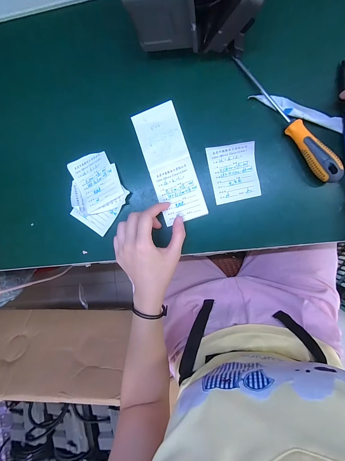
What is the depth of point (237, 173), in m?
0.31
